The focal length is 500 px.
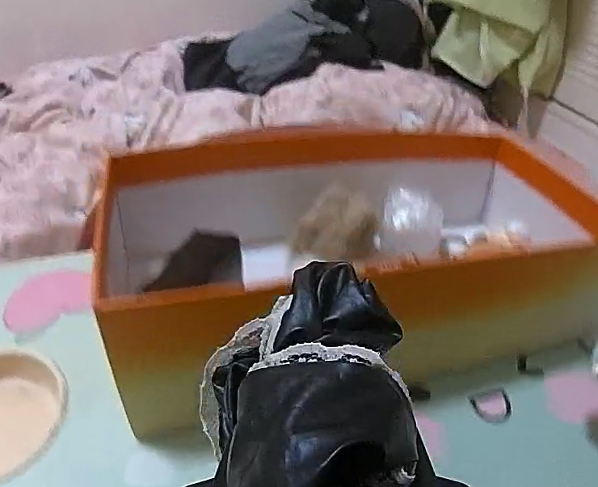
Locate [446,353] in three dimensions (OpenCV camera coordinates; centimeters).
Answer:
(6.2, 4.5, 19.8)

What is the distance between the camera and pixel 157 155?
0.805ft

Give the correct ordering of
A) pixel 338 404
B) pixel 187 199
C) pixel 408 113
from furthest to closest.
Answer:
pixel 408 113, pixel 187 199, pixel 338 404

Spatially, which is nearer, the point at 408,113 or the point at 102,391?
the point at 102,391

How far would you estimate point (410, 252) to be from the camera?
272 mm

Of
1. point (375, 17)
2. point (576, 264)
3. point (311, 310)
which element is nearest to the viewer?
point (311, 310)

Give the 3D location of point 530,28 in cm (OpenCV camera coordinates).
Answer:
(50.7, -50.2, 96.6)

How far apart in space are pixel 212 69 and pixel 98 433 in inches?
39.70

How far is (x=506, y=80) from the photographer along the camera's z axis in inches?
43.65

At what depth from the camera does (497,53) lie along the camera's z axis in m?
1.044

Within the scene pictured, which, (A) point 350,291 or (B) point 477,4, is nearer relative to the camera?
(A) point 350,291

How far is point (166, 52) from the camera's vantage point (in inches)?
40.87

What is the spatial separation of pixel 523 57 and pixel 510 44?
44 millimetres

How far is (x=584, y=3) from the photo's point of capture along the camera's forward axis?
0.899 metres

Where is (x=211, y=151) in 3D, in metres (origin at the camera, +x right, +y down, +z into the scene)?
(-0.045, -0.048, 0.254)

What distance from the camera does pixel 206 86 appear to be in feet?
3.340

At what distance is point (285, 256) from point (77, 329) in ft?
0.396

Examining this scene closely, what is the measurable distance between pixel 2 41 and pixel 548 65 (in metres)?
1.407

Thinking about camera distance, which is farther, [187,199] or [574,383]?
[187,199]

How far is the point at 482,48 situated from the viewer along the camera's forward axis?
1.057 m

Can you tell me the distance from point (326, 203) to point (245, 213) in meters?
0.047

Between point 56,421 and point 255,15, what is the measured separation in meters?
1.376

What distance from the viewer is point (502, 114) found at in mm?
1158
